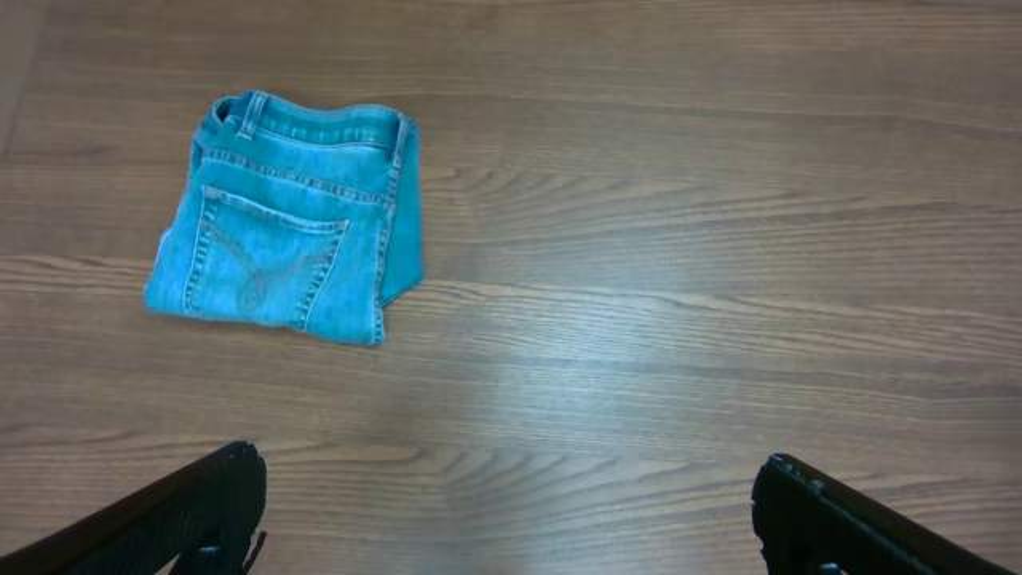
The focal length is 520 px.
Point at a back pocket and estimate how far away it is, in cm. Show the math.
Location: (264, 249)
Edges: (196, 249), (322, 281)
Size in the image = √((322 - 196)² + (281 - 249)²) = 130 px
Real size ≈ 11.9 cm
Depth = focal length × real size / size in the image = 520 × 11.9 / 130 = 47.6 cm
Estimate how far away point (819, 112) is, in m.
0.579
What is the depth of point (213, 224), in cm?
46.8
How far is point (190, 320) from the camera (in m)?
0.503
